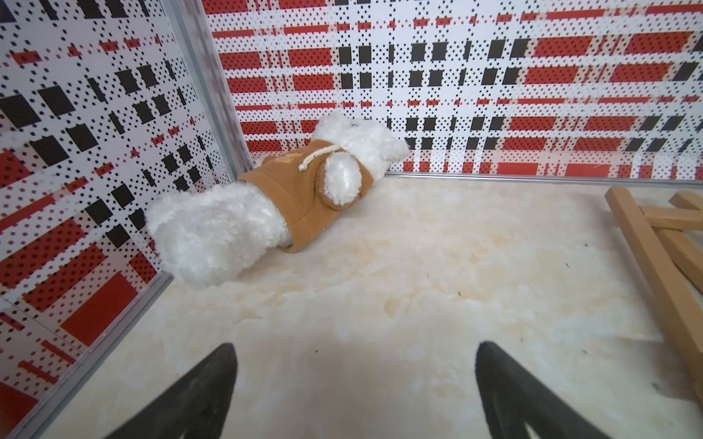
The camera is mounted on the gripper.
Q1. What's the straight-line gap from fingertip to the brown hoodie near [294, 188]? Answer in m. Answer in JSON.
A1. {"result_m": 0.185}

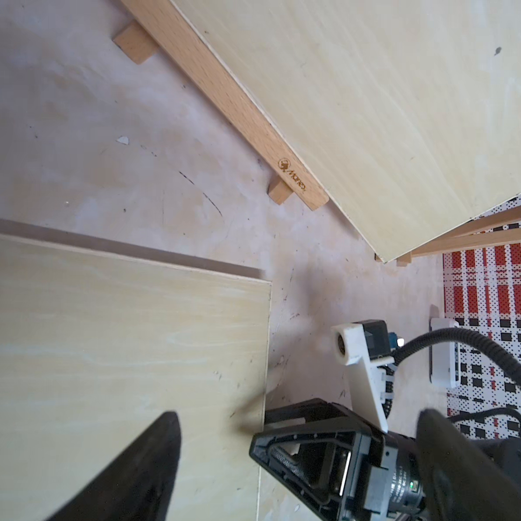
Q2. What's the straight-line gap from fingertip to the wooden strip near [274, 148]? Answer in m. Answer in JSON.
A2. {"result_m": 0.194}

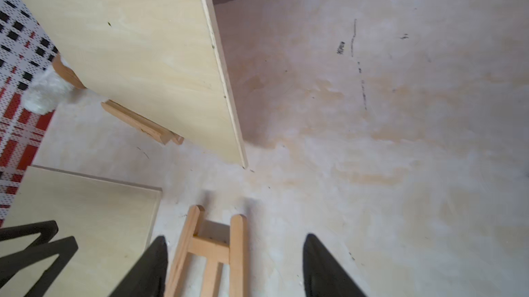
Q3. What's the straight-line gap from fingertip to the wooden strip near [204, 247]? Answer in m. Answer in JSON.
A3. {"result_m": 0.232}

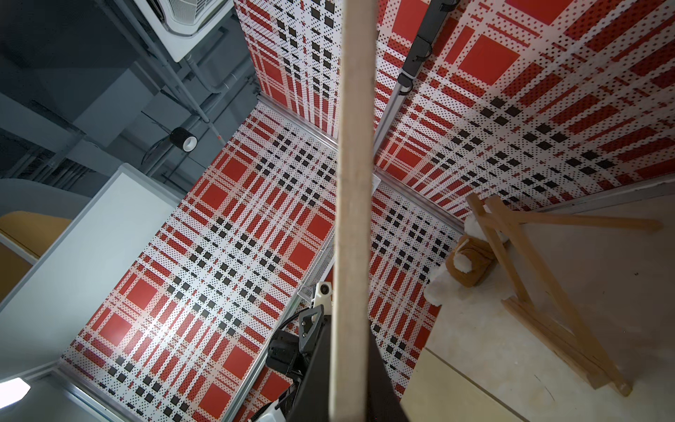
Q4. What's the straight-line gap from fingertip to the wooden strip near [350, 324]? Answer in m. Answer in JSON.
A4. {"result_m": 0.041}

